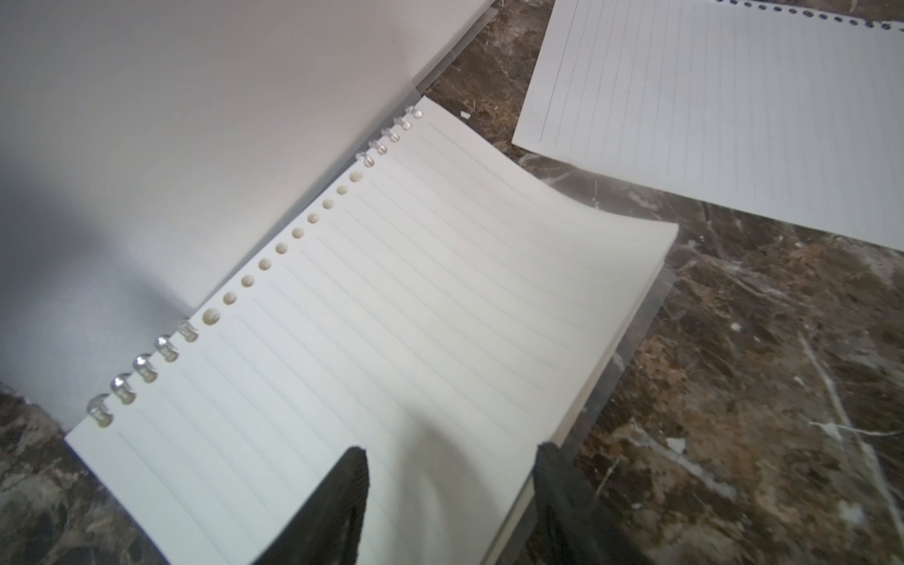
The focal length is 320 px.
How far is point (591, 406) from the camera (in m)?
0.128
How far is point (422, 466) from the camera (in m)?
0.120
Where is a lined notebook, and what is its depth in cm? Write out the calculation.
Position in the image: (419, 328)
Endpoints: (277, 236), (518, 498)
Size in pixels = sqrt((518 - 277)^2 + (498 - 236)^2) = 356 px
Physical size ≈ 14.8 cm
Depth = focal length * physical size / size in pixels = 320 * 14.8 / 356 = 13.3 cm
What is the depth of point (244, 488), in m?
0.116
